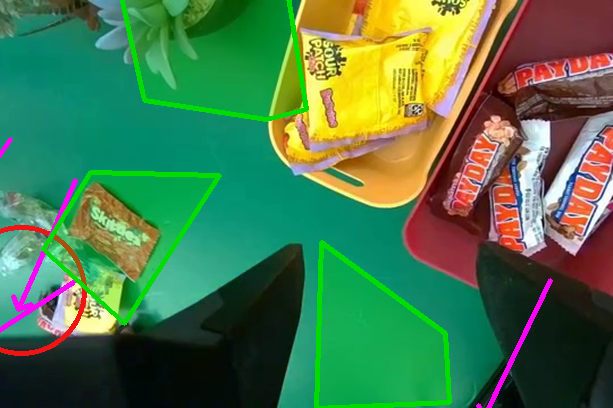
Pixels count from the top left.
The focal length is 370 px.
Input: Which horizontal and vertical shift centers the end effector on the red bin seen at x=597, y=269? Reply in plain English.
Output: Aligning the claw with the red bin seen at x=597, y=269 in the gripper's own frame takes 14.3 centimetres to the right and 6.3 centimetres down.
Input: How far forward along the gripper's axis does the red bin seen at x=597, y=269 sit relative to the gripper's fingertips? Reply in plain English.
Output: In the pointing direction, the distance still to close between the jaws and the red bin seen at x=597, y=269 is 10.3 centimetres.
